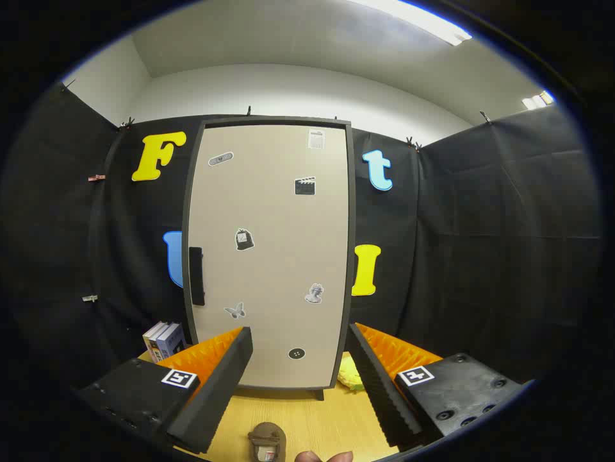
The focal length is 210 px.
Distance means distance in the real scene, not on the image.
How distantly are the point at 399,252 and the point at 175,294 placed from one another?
46.88 inches

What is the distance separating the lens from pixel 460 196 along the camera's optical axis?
2.674ft

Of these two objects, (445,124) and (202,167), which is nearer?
(202,167)

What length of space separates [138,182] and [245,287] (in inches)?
35.77

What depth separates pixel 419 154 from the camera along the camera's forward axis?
1.089 metres

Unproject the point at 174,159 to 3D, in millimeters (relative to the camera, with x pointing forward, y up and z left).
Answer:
(827, 412, 646)

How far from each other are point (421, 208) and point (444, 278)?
45.8 cm

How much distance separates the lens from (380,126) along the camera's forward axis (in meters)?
1.151

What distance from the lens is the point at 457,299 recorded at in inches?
29.54

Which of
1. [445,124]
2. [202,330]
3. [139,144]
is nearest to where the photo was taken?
[202,330]

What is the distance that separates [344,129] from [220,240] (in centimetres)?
41.5

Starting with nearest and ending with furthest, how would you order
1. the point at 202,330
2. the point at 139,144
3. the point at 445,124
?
the point at 202,330 < the point at 139,144 < the point at 445,124

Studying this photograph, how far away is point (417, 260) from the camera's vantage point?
1047mm

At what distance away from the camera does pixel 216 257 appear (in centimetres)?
41.0

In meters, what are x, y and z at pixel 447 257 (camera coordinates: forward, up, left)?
(0.864, -0.141, -0.692)

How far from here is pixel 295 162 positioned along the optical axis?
0.443 meters

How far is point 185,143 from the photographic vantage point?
2.757 ft

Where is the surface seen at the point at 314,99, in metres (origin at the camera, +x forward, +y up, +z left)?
(1.060, 0.939, -0.050)

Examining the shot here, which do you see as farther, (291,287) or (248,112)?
(248,112)

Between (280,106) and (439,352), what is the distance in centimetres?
175.9

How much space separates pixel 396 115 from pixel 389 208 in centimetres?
83.3

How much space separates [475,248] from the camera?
71.5cm

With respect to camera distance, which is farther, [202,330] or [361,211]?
[361,211]
